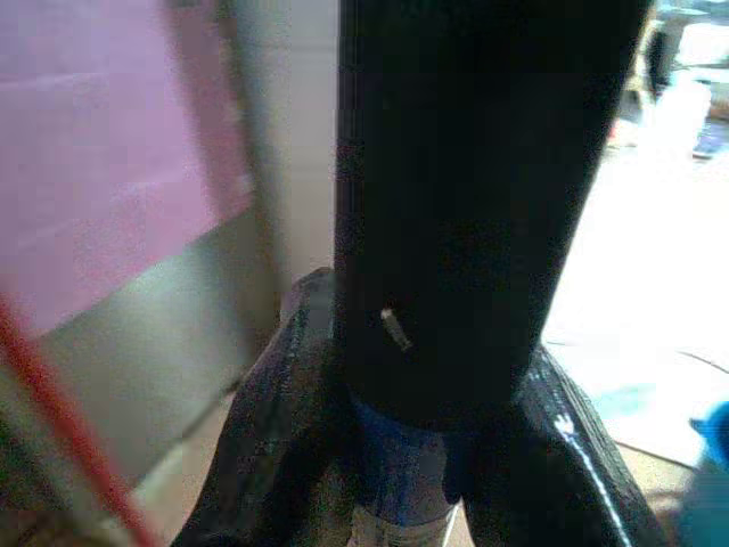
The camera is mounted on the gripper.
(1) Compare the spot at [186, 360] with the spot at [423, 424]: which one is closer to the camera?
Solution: The spot at [423, 424]
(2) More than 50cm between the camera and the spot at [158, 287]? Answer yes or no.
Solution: Yes
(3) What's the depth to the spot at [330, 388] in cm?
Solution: About 6cm
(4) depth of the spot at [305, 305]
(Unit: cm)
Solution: About 7cm
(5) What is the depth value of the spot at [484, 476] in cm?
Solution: About 7cm
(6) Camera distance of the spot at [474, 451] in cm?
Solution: About 7cm
